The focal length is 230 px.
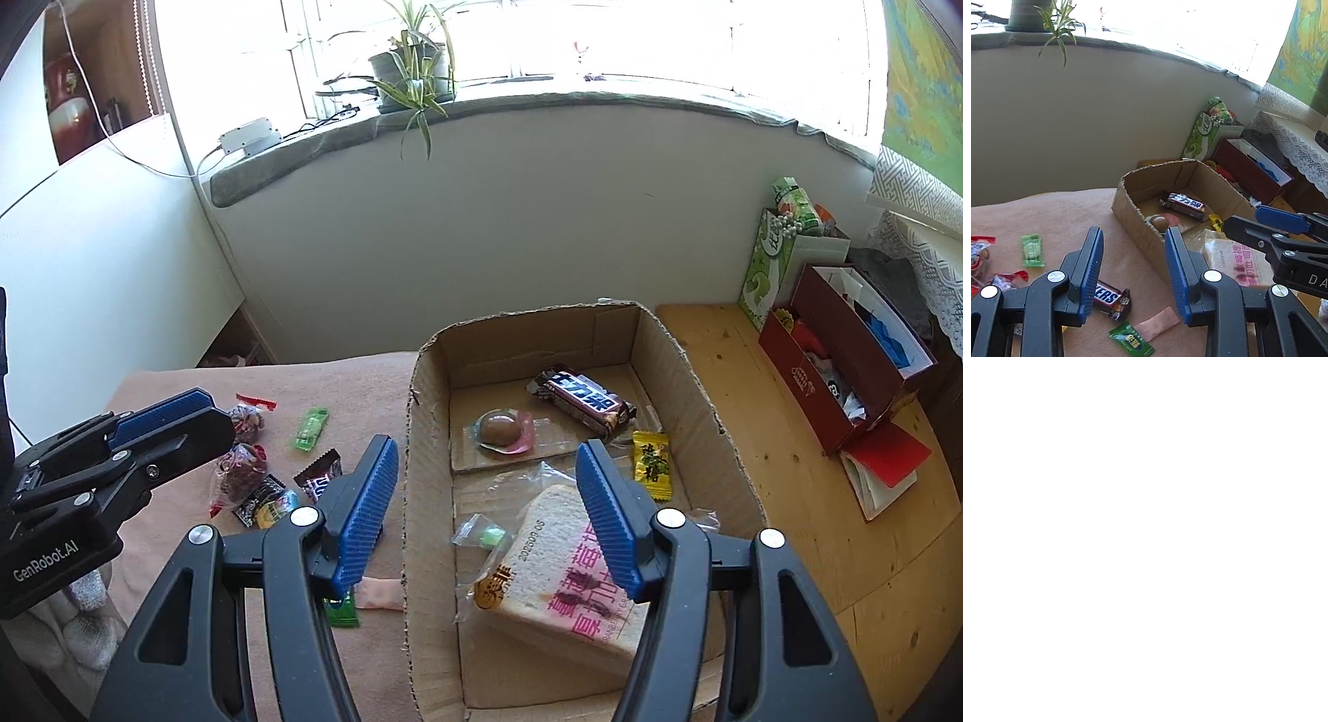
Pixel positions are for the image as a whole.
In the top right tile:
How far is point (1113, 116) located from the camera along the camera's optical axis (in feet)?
2.341

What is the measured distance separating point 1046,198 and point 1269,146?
1.065 metres

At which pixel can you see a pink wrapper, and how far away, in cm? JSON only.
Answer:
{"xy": [1159, 323], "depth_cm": 20.8}

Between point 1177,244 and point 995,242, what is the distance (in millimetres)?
234

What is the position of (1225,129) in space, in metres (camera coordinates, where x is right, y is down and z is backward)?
(0.309, -0.197, -0.864)

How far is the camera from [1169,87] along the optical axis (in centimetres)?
74.7

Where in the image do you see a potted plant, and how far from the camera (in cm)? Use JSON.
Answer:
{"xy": [1029, 9], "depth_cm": 39.2}

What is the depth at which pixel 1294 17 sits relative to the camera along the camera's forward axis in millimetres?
733

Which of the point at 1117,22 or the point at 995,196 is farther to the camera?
the point at 1117,22

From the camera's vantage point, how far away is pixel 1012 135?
56.3 centimetres

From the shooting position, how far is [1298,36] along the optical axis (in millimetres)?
835

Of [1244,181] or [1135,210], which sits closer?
[1135,210]

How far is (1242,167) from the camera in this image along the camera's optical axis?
0.823m

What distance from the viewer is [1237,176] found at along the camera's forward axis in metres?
0.852

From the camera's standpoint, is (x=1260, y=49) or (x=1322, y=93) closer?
(x=1322, y=93)

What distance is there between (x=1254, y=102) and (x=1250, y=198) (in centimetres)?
55.0

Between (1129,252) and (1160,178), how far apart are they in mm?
128

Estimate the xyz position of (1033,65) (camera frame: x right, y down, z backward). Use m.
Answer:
(-0.293, -0.290, -0.477)

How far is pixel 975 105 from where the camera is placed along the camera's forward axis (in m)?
0.444
